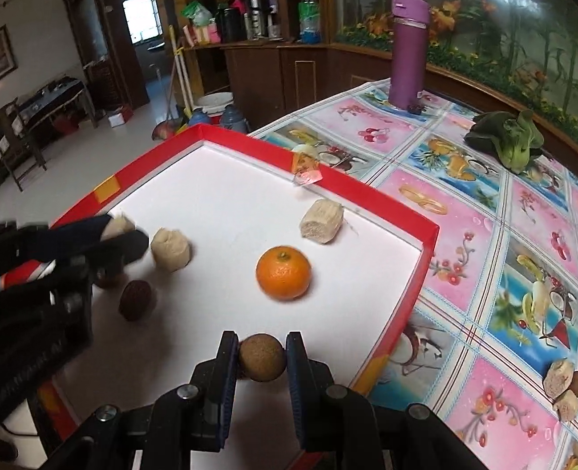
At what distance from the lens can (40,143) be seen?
2406 mm

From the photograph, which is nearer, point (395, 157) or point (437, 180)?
point (437, 180)

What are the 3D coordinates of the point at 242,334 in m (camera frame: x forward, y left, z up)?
(0.146, 0.026, -0.056)

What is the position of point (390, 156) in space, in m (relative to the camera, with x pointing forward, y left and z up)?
(0.294, -0.118, 0.092)

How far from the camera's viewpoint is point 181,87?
67.62 inches

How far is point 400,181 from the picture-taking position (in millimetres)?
261

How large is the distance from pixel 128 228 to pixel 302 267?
101 mm

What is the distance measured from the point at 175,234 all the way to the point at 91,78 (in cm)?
452.0

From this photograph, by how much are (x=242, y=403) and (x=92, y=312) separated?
0.399 feet

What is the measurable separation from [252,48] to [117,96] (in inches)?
105.08

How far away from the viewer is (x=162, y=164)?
0.252 meters

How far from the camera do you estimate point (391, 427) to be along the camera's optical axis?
0.062 meters

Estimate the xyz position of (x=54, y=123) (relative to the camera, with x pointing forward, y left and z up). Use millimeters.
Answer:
(2437, 3052, 1657)

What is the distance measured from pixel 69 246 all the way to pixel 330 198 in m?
0.191

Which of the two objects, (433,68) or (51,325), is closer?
(51,325)

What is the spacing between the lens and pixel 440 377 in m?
0.131

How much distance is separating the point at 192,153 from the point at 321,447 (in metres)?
0.284

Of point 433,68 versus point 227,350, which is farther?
point 433,68

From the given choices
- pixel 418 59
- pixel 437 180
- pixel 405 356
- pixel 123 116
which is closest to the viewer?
pixel 405 356

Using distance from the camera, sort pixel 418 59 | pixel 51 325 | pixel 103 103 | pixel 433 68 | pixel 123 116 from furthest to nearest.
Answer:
pixel 103 103, pixel 123 116, pixel 433 68, pixel 418 59, pixel 51 325

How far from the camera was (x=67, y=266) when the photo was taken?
8.1 cm

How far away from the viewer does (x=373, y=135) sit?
0.332 m

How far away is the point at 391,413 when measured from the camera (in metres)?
0.068
